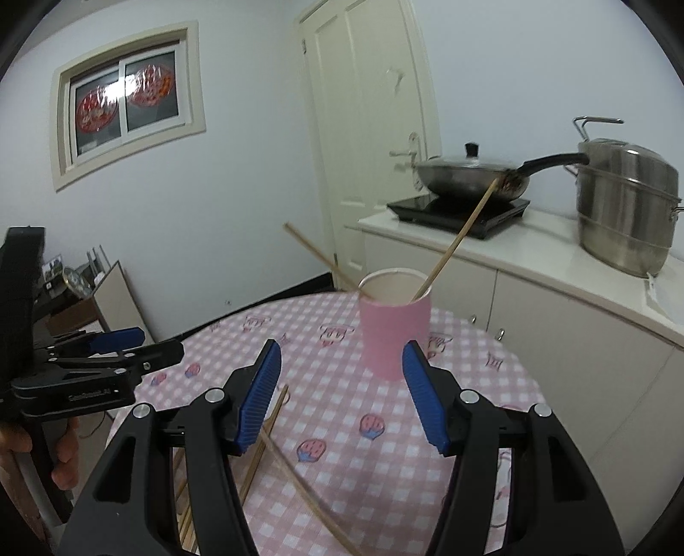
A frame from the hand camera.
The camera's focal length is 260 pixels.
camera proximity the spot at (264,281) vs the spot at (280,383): The spot at (280,383).
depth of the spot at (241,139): 1.3 meters.
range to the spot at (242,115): 1.3 meters.
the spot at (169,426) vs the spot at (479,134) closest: The spot at (169,426).
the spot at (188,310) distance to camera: 1.5 meters.
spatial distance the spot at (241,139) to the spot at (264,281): 0.9 meters.
